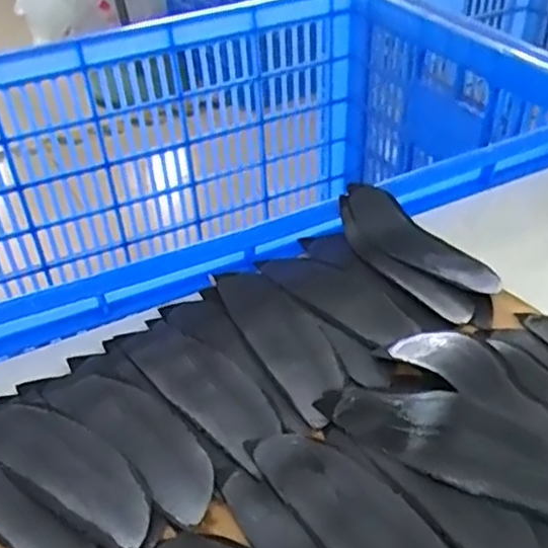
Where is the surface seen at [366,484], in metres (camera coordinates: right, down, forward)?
(0.048, 0.109, 0.347)

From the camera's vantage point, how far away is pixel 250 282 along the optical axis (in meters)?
0.487

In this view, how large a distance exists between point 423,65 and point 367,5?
0.484ft

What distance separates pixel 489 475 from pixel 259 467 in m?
0.118

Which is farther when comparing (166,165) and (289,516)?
(166,165)

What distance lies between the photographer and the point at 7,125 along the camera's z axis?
0.864m

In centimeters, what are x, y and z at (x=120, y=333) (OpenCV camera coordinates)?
(-10.3, 4.1, 45.9)

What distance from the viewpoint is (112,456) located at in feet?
1.202

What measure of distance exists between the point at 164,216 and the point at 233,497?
659 millimetres

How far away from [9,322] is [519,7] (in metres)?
1.205

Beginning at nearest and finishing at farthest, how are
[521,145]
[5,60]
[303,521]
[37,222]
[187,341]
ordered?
[303,521]
[187,341]
[521,145]
[5,60]
[37,222]

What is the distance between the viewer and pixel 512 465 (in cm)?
34.4

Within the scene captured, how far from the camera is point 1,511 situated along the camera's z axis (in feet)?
1.140

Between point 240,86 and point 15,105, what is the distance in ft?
0.950

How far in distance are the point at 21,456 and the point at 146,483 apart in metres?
0.078

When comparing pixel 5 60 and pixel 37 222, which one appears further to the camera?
pixel 37 222

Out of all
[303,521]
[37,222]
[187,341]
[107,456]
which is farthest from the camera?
[37,222]

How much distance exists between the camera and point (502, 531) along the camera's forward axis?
32.2cm

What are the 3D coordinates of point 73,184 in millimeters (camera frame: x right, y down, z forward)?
(-259, -113, 900)

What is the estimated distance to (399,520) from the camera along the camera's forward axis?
0.328 m

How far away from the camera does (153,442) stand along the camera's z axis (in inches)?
14.63

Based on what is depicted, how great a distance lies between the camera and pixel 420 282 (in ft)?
1.572

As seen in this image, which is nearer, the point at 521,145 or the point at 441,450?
the point at 441,450
